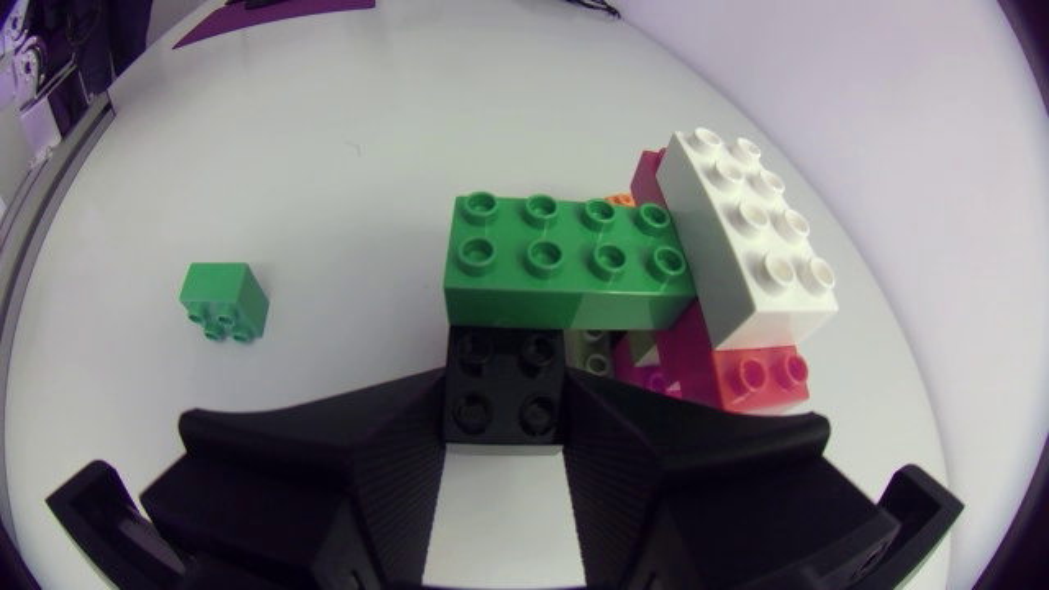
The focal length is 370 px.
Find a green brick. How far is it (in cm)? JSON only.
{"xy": [563, 264], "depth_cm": 9.0}
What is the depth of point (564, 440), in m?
0.088
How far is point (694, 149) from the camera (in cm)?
9.7
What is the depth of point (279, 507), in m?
0.032
